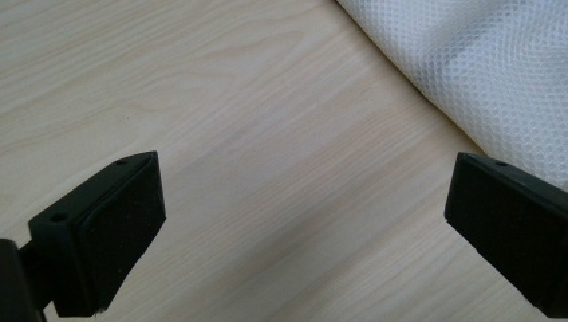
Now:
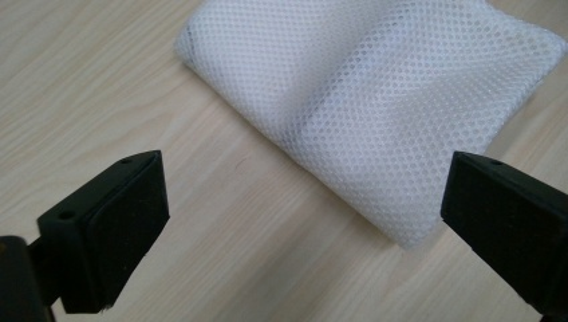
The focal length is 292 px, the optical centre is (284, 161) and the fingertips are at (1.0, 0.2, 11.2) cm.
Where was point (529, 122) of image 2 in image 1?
out of view
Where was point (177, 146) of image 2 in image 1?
[306, 63]
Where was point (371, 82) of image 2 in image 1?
[531, 27]
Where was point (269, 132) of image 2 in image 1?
[405, 63]
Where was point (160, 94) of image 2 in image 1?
[294, 12]
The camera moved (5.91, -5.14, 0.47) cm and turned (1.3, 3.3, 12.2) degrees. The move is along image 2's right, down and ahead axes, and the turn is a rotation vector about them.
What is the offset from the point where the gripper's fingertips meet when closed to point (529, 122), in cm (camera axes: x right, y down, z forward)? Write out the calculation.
Match in image 1: out of view, so can't triangulate
Depth by eye ~ 19.1 cm
Right of the camera ~ 16.3 cm
Down from the camera ~ -2.5 cm
From the fingertips = (right, down, depth) - fingertips = (16.3, -2.5, 19.1) - (1.0, 0.2, 11.2) = (15.3, -2.7, 7.9) cm
Would closing now pinch that exact spot? no
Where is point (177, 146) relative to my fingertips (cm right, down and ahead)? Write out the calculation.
Match in image 1: (306, 63)
Lens distortion: small
Without the rotation = (306, 63) rotated by (-1.3, -3.3, -12.2) degrees = (269, 70)
Disparity in x = 269 - 177 = 92 px
Pixels from centre = 269 - 284 = -15 px
Depth = (focal length * move right - pixels from centre * move ahead) / disparity = (292 * 5.91 - (-15) * 0.47) / 92 = (1725.72 - (-7.05)) / 92 = 1732.77 / 92 = 18.8 cm
Right of the camera = (x - centre x) * depth / focal length = (177 - 284) * 18.8 / 292 = -6.9 cm
Down from the camera = (y - centre y) * depth / focal length = (146 - 161) * 18.8 / 292 = -1.0 cm
From the fingertips = (right, down, depth) - fingertips = (-6.9, -1.0, 18.8) - (1.0, 0.2, 11.2) = (-7.9, -1.2, 7.6) cm
Would closing now pinch that exact spot? no
